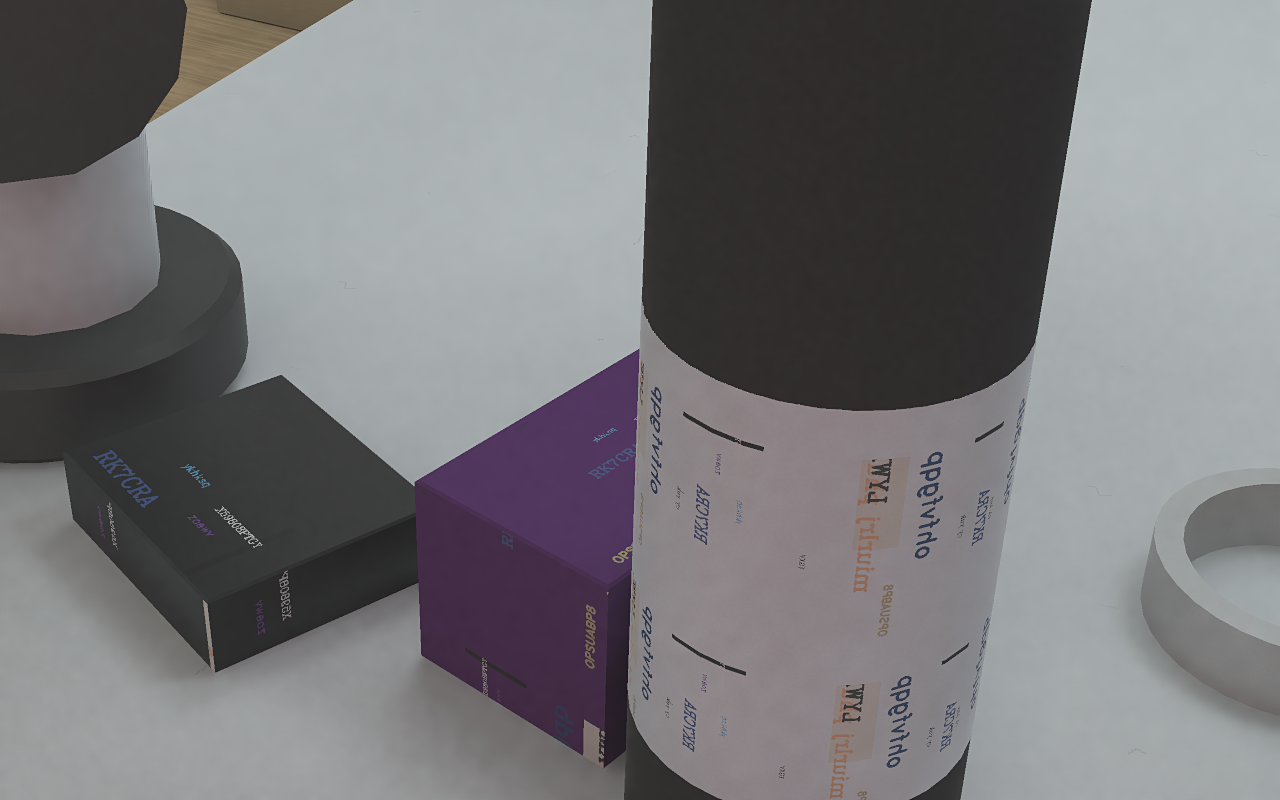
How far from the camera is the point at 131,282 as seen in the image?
2.145 feet

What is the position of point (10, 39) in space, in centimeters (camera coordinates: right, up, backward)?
(-18.5, 10.6, -57.1)

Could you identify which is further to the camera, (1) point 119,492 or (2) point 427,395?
(2) point 427,395

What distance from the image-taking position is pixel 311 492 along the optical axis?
1.923ft

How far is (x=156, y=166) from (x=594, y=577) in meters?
0.41

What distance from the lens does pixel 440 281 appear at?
0.75m

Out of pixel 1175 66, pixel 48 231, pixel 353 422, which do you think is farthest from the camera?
pixel 1175 66

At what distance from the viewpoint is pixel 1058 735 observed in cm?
54.5

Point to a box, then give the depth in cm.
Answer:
[247,518], 57.4 cm

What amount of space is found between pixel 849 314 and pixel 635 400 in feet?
0.62

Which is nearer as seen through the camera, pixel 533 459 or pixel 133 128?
pixel 533 459

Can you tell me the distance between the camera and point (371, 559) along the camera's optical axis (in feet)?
1.89

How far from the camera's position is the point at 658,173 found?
1.317 feet

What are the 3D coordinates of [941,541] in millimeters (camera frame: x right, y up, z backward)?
(65, -31, -423)

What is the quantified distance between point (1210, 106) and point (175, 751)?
597 millimetres

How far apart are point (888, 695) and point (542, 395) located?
10.55 inches

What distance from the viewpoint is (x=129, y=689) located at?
549 millimetres

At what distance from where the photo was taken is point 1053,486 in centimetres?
64.7
